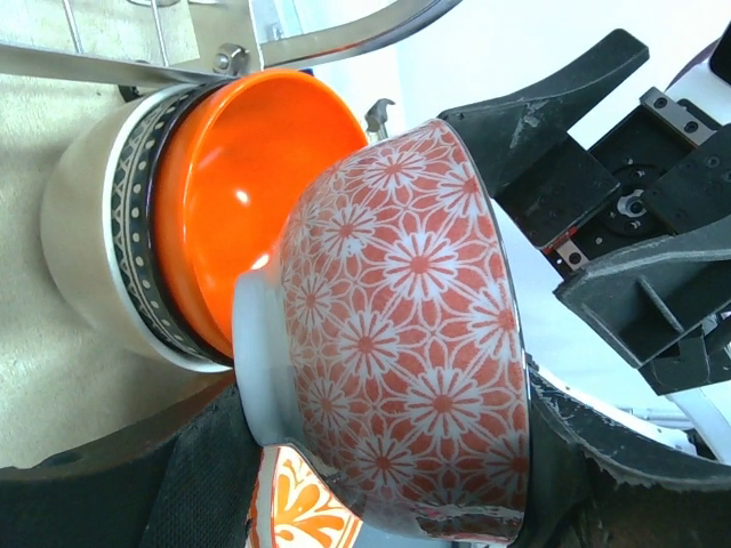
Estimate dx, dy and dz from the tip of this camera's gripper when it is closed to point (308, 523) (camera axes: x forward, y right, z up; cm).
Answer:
(12.1, -3.7, -10.9)

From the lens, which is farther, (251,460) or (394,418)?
(251,460)

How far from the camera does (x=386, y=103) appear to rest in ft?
1.741

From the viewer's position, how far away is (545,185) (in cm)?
23.5

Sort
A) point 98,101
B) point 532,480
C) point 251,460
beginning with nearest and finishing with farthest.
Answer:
point 532,480
point 251,460
point 98,101

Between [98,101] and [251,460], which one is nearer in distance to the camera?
[251,460]

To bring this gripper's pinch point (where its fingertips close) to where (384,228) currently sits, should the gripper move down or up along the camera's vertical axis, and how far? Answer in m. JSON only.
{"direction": "up", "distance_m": 0.036}

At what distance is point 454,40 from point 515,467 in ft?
2.015

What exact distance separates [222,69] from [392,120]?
1.332ft

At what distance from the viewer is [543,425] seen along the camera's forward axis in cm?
9.0

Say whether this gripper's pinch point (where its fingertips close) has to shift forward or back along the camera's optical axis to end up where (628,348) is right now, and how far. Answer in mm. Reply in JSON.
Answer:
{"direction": "forward", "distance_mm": 39}

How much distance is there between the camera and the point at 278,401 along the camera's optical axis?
0.370 feet

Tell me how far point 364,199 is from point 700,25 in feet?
1.997

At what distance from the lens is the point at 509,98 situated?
0.205 meters

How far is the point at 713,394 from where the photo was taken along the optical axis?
0.339 metres

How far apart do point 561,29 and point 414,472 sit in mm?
611

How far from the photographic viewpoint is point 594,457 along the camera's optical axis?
71 mm

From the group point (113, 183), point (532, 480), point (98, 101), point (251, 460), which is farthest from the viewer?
point (98, 101)

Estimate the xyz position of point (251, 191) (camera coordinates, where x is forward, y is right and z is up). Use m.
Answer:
(0.218, -0.048, 0.036)

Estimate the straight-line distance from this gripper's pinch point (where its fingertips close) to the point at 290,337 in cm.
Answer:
4.8

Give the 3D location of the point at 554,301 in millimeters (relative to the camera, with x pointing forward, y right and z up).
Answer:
(685, 273, -41)

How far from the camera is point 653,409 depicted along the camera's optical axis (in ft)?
2.199

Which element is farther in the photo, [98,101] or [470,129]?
[98,101]

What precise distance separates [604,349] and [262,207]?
62.6cm

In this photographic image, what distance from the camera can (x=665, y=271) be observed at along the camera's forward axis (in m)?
0.162

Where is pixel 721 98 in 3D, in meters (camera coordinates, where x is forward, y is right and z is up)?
(0.211, 0.164, 0.081)

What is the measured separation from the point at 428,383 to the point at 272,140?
0.148 metres
